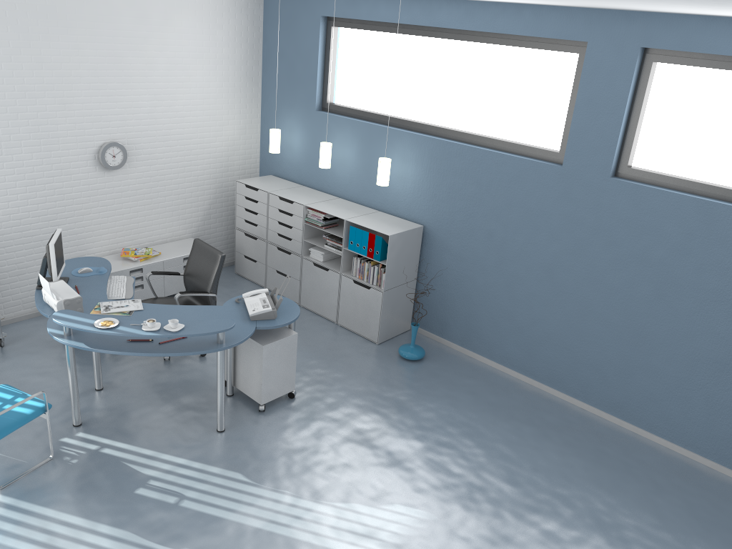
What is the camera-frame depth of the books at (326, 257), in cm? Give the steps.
Edges: (309, 255), (339, 256)
True size parallel to the image plane: about 31.6 cm
Size in the image = sqrt((339 - 309)^2 + (256 - 255)^2) = 30 px
Focal length: about 630 px
Depth = focal length * true size / size in the image = 630 * 31.6 / 30 = 663.6 cm
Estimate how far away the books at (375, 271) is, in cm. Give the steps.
Edges: (375, 261), (373, 285)
True size parallel to the image plane: about 23.9 cm
Size in the image = sqrt((375 - 373)^2 + (285 - 261)^2) = 24 px
Depth = focal length * true size / size in the image = 630 * 23.9 / 24 = 627.4 cm
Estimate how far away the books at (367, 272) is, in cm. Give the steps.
Edges: (368, 260), (367, 282)
True size parallel to the image plane: about 22.0 cm
Size in the image = sqrt((368 - 367)^2 + (282 - 260)^2) = 22 px
Depth = focal length * true size / size in the image = 630 * 22.0 / 22 = 630.0 cm
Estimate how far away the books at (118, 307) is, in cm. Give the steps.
Edges: (100, 307), (142, 303)
True size parallel to the image plane: about 32.6 cm
Size in the image = sqrt((142 - 100)^2 + (307 - 303)^2) = 42 px
Depth = focal length * true size / size in the image = 630 * 32.6 / 42 = 489.0 cm
